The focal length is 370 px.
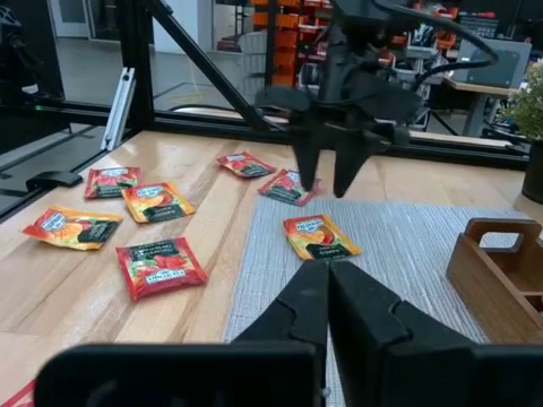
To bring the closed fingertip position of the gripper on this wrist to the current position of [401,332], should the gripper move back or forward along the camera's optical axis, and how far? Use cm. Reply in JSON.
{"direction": "back", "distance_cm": 4.8}

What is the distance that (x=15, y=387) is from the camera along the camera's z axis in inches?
9.18

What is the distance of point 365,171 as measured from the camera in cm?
57.3

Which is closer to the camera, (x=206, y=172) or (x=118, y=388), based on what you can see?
(x=118, y=388)

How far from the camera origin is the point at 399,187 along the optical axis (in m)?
0.529

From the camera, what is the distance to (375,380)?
0.064 meters

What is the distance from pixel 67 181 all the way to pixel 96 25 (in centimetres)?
453.1

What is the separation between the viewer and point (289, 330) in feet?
0.203

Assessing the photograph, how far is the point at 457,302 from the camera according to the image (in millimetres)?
316

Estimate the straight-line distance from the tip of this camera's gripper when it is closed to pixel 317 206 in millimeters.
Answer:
356

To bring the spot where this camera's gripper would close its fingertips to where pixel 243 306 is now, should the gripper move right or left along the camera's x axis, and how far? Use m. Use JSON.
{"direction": "left", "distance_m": 0.039}

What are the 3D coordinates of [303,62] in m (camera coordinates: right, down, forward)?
(0.200, -0.859, 2.224)

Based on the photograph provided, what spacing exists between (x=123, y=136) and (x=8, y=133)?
2.463m

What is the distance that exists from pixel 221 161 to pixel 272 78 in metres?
1.980

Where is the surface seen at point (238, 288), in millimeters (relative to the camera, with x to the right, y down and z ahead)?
(-29, 74, 321)

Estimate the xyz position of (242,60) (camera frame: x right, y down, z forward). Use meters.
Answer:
(-0.196, -0.992, 2.549)

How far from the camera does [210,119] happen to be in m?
0.687

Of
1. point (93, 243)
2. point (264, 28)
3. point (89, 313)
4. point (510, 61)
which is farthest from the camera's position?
point (264, 28)

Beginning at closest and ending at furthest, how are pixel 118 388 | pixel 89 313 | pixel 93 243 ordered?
pixel 118 388, pixel 89 313, pixel 93 243

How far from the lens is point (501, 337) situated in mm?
267

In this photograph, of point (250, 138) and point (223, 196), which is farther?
point (250, 138)

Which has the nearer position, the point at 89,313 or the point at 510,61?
the point at 89,313

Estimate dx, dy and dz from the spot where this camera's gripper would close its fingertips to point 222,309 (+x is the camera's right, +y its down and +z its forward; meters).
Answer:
(-0.056, 0.067, 0.190)

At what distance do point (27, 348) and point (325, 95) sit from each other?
31.9cm

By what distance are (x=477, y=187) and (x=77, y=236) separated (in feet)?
1.774

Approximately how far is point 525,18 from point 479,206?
3.740 metres

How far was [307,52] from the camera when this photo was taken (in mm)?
2210
